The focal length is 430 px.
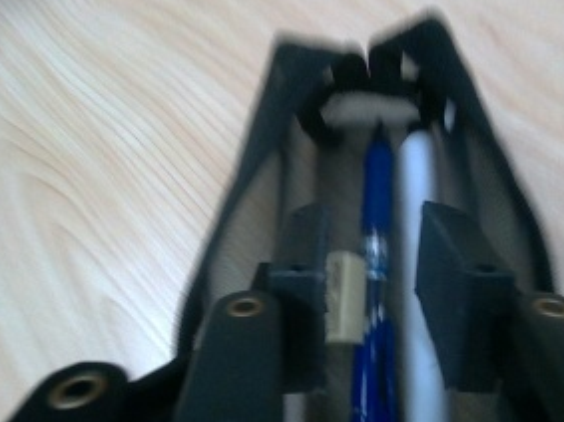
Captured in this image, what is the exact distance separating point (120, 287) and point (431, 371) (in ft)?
0.455

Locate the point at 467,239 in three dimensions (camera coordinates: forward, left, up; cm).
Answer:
(8.3, -3.7, -0.6)

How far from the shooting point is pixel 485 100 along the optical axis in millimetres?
194

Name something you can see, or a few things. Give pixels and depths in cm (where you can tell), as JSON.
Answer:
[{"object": "case", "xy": [258, 122]}, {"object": "white pen", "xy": [419, 170], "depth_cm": 17.4}, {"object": "blue pen", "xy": [377, 192], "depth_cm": 17.8}]

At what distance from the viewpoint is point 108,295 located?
203mm

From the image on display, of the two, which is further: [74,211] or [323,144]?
[74,211]

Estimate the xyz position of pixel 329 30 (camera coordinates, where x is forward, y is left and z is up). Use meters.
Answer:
(0.231, -0.026, 0.096)

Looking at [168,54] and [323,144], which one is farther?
[168,54]

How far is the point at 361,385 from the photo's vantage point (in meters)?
0.152

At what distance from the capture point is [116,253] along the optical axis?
0.689 ft

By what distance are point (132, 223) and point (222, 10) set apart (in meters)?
0.133

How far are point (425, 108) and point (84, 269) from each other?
0.560 ft

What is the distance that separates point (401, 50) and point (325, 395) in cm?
12.8

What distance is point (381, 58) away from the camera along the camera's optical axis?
5.92 inches

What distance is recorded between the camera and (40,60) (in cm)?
27.4

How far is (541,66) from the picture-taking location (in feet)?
0.635

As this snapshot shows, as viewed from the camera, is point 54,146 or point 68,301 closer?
point 68,301

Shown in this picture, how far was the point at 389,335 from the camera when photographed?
156mm
